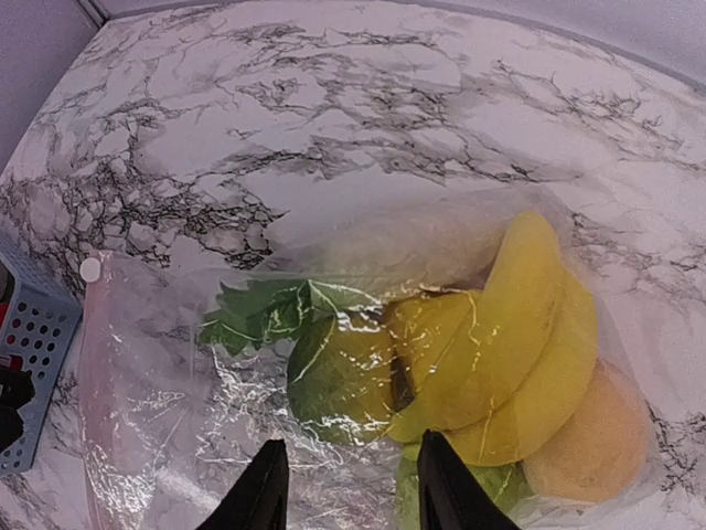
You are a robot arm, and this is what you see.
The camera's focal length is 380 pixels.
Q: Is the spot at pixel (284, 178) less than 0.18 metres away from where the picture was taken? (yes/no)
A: no
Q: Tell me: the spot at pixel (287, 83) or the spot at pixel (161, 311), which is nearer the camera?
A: spot at pixel (161, 311)
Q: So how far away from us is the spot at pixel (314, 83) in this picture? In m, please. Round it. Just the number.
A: 0.33
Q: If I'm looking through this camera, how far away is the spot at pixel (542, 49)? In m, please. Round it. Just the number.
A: 0.30
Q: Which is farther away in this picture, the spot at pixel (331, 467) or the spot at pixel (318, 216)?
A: spot at pixel (318, 216)
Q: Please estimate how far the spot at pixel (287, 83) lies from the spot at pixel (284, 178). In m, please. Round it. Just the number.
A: 0.11
